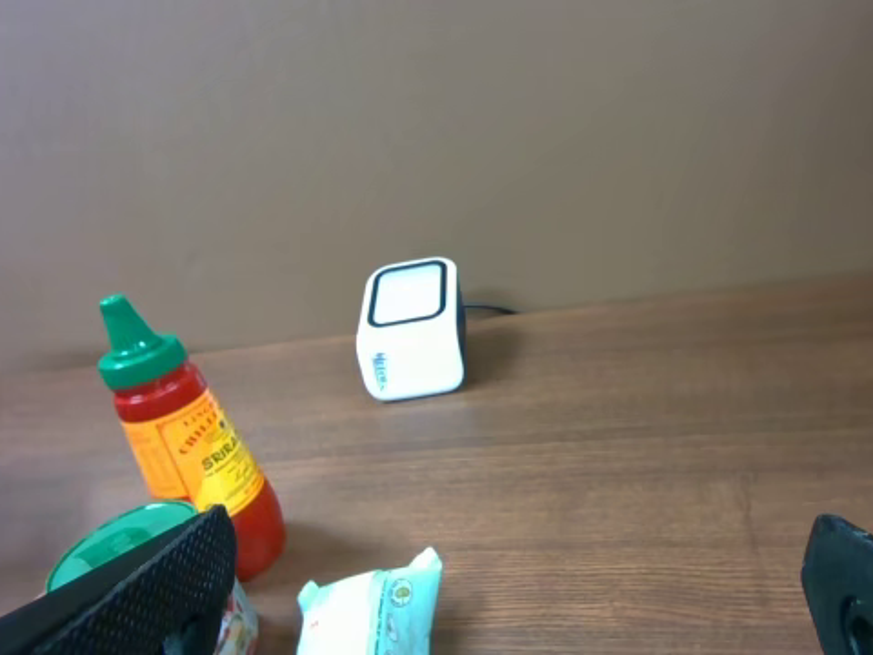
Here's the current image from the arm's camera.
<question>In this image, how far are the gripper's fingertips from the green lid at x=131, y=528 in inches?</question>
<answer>Close to 10.9 inches.</answer>
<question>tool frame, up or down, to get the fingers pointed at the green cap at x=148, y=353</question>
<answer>Move down.</answer>
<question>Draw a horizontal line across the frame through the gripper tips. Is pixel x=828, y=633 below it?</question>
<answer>Yes.</answer>
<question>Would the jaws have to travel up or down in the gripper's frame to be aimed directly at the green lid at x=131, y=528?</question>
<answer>You'd move down.</answer>
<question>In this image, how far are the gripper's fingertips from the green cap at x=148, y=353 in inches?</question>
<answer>Close to 11.2 inches.</answer>
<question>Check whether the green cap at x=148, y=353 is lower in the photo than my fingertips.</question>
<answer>No.</answer>
